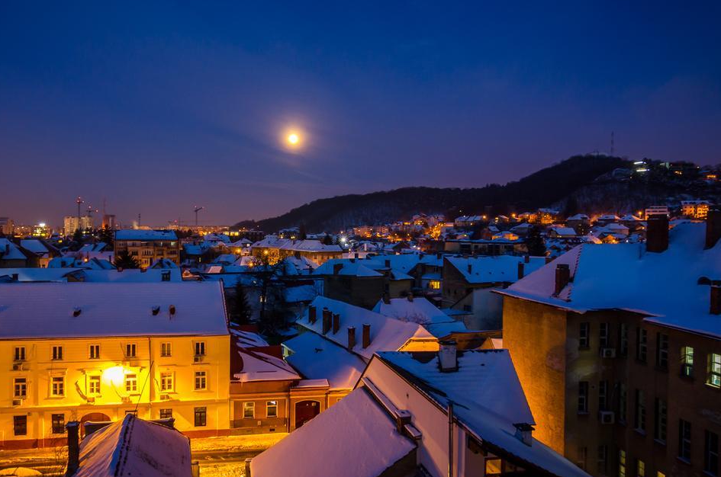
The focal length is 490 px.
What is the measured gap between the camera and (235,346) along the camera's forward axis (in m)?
27.3

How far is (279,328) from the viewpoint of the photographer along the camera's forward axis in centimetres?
4936

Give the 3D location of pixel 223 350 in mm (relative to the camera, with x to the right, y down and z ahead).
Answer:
(-7378, 6041, 25595)

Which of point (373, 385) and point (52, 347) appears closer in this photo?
point (373, 385)

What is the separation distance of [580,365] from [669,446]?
158 inches

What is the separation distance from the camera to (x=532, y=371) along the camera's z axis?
2331 cm

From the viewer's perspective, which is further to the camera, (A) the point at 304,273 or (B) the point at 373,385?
(A) the point at 304,273

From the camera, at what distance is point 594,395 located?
21464 mm

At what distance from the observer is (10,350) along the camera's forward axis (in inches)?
900

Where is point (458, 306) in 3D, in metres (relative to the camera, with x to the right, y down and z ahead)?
(10.19, 7.28, 53.28)

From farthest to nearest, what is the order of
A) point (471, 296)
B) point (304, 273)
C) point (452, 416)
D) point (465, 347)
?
point (304, 273) > point (471, 296) > point (465, 347) > point (452, 416)

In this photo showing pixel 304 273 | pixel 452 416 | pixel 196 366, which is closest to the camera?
pixel 452 416

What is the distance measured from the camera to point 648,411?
19.8 m

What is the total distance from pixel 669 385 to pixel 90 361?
25.2m

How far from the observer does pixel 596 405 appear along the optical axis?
21.5 m

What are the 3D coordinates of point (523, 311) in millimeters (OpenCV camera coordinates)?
(7624, 3459, 24036)

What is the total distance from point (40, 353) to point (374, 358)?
57.3ft

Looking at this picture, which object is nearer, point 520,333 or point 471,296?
point 520,333

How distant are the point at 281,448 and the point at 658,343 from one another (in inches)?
573

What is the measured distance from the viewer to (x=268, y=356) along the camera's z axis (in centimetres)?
2869

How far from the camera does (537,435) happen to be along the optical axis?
2284 cm

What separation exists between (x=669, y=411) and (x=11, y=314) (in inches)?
1170

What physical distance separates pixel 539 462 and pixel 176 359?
1882cm
